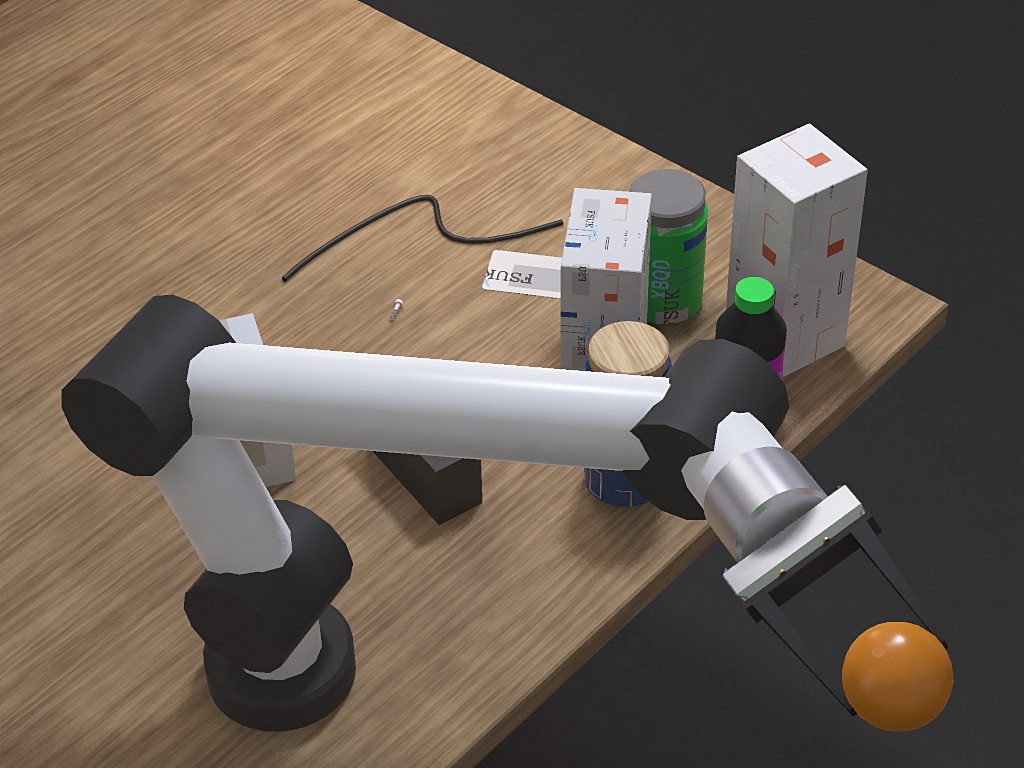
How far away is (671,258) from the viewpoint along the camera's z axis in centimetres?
181.7

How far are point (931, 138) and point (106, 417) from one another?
201.0 centimetres

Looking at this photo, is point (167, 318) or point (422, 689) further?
point (422, 689)

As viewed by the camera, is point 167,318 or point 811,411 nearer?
point 167,318

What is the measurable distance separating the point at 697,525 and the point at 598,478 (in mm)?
88

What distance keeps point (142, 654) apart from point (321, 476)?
0.727 feet

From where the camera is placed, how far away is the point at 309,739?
1.566 metres

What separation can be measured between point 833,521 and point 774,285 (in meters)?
0.463

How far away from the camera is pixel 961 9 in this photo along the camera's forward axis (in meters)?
3.407

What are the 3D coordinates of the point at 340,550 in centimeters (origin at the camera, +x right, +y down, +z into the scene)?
(-12.3, 12.0, 153.4)

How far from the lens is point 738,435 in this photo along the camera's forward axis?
4.571ft

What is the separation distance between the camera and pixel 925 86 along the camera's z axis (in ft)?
10.707

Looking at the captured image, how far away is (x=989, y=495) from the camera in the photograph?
266.0 cm

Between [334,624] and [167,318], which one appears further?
[334,624]

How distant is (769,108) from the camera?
3230 mm

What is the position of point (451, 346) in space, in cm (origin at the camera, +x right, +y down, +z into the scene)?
(-5.3, -3.3, 186.2)

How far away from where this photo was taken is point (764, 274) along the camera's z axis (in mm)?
1771
